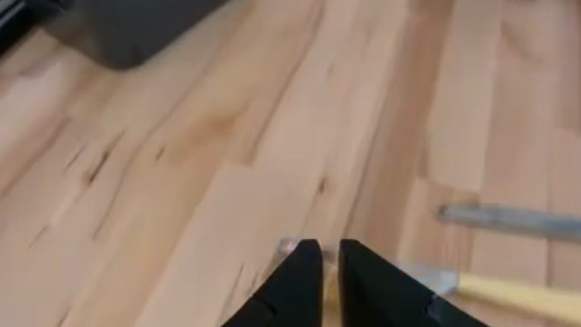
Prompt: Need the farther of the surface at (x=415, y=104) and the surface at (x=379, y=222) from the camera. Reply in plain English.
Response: Of the pair the surface at (x=415, y=104) and the surface at (x=379, y=222), the one farther out is the surface at (x=415, y=104).

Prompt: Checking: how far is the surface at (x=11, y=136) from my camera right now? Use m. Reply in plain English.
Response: The camera sees the surface at (x=11, y=136) at a depth of 0.334m.

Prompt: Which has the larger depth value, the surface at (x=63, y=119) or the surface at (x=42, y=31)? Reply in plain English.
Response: Of the surface at (x=63, y=119) and the surface at (x=42, y=31), the camera is farther from the surface at (x=42, y=31).

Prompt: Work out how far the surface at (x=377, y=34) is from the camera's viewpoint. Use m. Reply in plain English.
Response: The distance from the camera to the surface at (x=377, y=34) comes out to 0.403m.

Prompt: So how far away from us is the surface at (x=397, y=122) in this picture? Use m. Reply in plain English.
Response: The camera sees the surface at (x=397, y=122) at a depth of 0.341m.

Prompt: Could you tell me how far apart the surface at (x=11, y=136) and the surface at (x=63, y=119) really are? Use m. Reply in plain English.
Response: The segment joining the surface at (x=11, y=136) and the surface at (x=63, y=119) has a length of 0.038m.

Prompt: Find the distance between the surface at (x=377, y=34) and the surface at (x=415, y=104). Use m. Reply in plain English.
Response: distance from the surface at (x=377, y=34) to the surface at (x=415, y=104) is roughly 0.087m

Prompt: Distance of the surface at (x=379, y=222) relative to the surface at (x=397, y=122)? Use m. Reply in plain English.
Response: In the real scene, the surface at (x=397, y=122) and the surface at (x=379, y=222) are separated by 0.089m, point to point.

